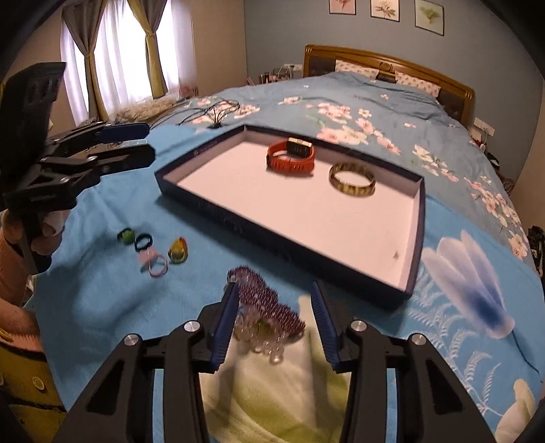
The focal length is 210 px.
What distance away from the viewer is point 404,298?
120mm

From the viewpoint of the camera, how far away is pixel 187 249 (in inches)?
7.34

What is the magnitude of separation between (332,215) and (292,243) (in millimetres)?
80

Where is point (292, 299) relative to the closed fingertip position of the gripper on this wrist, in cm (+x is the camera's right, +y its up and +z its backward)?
(1.3, -1.1, -2.4)

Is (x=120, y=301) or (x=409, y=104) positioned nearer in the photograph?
(x=120, y=301)

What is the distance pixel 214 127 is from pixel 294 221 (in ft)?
2.13

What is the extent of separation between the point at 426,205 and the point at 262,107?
879mm

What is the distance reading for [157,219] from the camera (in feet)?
0.71

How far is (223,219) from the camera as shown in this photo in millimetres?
190

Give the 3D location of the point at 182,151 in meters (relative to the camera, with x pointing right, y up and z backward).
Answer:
(-0.164, 0.152, -0.328)

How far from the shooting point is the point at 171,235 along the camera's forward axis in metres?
0.20

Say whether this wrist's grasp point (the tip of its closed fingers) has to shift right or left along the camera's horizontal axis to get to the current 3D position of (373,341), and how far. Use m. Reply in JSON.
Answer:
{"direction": "right", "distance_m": 0.036}

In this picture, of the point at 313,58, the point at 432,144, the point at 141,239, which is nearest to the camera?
the point at 141,239

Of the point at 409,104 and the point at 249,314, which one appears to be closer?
the point at 249,314

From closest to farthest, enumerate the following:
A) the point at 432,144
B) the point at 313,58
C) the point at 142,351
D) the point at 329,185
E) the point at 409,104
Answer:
the point at 142,351, the point at 329,185, the point at 432,144, the point at 409,104, the point at 313,58

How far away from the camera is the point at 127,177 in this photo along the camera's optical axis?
0.941ft

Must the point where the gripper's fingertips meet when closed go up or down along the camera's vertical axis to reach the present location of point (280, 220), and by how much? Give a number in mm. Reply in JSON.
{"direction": "up", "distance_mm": 52}

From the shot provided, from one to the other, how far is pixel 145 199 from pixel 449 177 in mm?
755

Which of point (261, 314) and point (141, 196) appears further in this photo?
point (141, 196)

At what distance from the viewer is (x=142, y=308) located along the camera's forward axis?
14.5cm

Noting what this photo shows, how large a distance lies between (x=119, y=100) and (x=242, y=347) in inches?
104.39

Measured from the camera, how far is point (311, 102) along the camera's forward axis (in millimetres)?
660

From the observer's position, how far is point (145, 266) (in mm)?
174

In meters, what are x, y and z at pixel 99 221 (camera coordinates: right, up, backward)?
(-0.244, 0.021, -0.218)

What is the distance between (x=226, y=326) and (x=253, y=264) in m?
0.09

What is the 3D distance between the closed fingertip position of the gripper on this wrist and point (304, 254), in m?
0.04

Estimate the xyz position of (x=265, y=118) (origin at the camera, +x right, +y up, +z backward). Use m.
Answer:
(-0.024, 0.358, -0.562)
